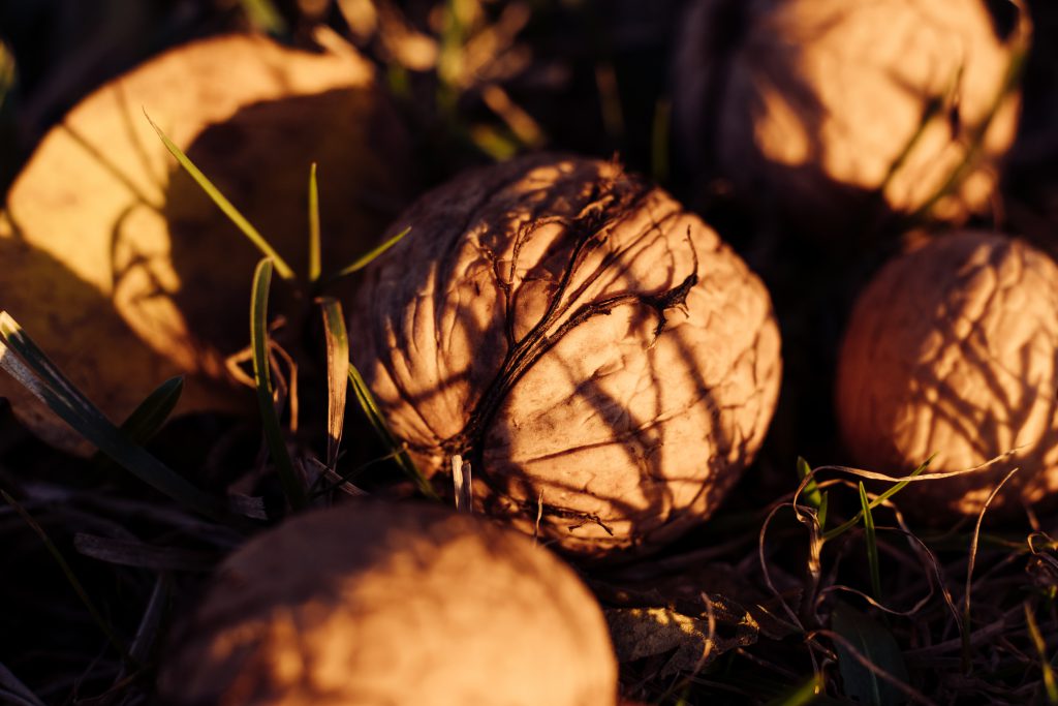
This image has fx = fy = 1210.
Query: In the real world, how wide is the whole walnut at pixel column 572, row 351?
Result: 1.4in
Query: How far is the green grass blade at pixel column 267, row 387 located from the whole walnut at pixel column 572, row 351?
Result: 1.1in
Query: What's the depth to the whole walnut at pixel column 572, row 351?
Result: 3.7in
